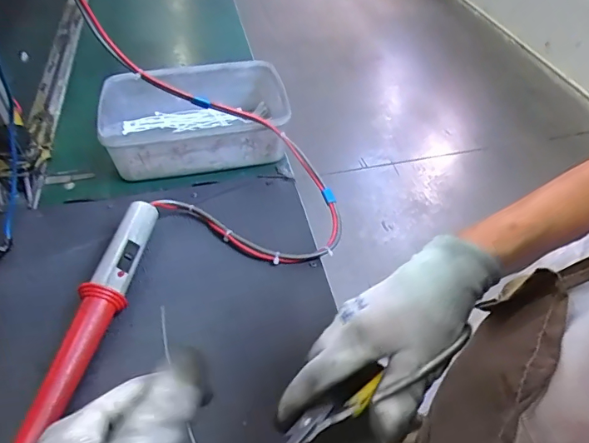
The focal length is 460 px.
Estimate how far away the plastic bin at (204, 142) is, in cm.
58.7
